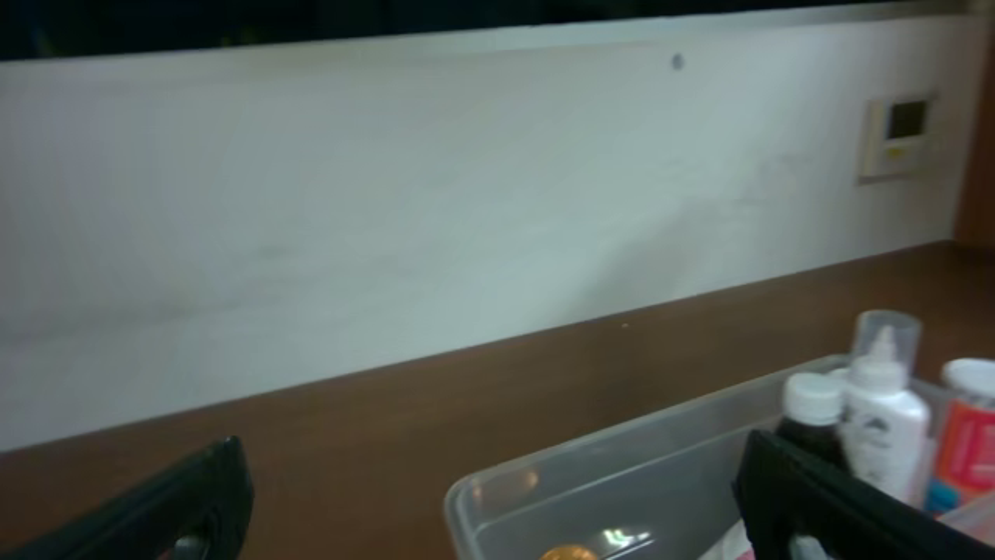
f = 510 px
Prompt: Is the container at (x=619, y=495) higher or lower than the gripper's aim point in the wrist camera, and by what distance?
[A] up: 19.3 cm [B] down: 19.3 cm
Response: [B] down: 19.3 cm

Prompt: Please say if the container at (x=619, y=495) is on the left or right of the tool.
[A] left [B] right
Response: [B] right

Prompt: How far forward until the jaws are level with the container at (x=619, y=495)?
[A] 15.9 cm [B] 27.4 cm
Response: [A] 15.9 cm

